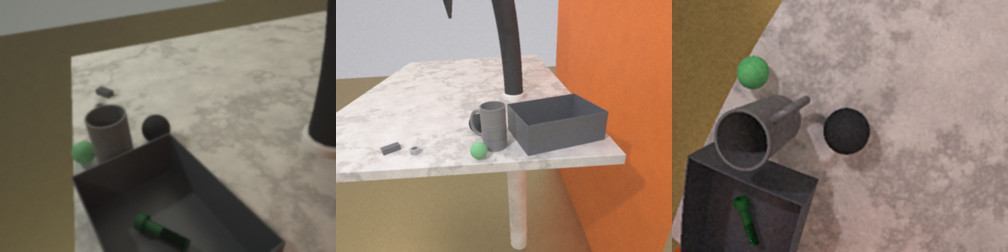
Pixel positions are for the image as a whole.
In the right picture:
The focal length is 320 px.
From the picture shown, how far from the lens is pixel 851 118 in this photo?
0.364 meters

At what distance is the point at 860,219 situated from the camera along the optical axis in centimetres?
44.2

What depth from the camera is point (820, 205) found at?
17.57 inches

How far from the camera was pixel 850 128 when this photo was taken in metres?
0.360

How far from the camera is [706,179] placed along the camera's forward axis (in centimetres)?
44.4

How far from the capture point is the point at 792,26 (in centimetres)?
39.9

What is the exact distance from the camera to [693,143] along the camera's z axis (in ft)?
4.711

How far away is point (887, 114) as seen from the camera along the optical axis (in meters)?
0.404

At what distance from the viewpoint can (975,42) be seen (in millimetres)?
368
